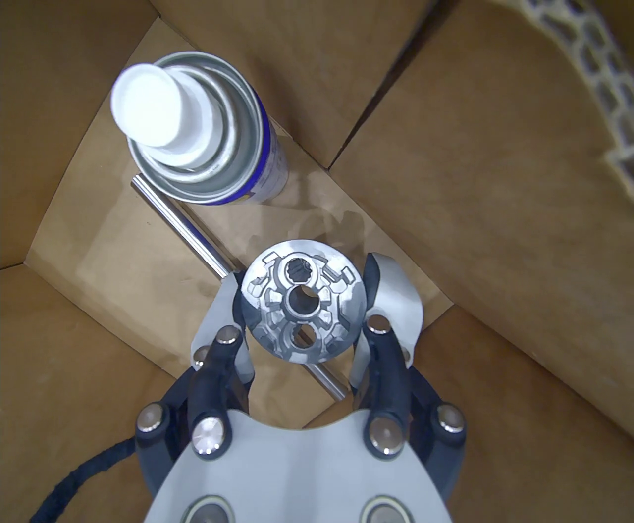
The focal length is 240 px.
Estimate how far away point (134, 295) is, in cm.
19.3
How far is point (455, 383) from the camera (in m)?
0.148
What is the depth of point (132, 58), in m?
0.143
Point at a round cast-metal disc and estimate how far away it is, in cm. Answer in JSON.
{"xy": [342, 301], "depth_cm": 10.5}
